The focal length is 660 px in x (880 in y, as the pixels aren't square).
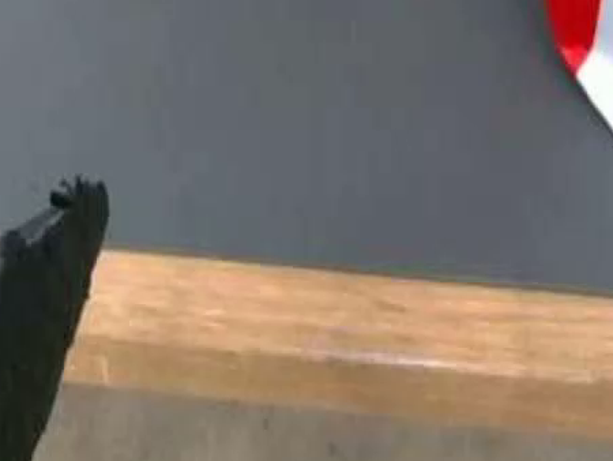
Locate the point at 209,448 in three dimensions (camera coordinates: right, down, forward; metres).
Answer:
(-0.132, 0.222, 0.913)

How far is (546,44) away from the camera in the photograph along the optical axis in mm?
254

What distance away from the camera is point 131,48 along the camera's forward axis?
0.886ft

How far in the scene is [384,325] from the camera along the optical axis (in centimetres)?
19.1

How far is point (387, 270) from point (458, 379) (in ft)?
0.108

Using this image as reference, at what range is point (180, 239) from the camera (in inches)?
8.42

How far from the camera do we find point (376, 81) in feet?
0.814

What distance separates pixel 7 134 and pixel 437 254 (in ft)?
0.530

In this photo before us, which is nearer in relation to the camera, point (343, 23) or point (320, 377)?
point (320, 377)

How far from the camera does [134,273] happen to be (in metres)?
0.207

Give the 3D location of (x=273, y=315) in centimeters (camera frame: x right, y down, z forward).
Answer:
(-1.0, 1.9, 19.6)

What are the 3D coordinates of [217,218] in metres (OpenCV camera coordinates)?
(-0.029, -0.003, 0.218)

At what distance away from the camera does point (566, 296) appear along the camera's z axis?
19.3 centimetres

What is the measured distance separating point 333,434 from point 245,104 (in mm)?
712

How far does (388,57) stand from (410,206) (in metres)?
0.060

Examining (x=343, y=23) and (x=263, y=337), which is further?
(x=343, y=23)

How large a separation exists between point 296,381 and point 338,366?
0.013 metres

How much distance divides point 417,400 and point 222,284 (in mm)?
63

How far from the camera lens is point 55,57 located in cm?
27.2

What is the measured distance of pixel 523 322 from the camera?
0.190 metres
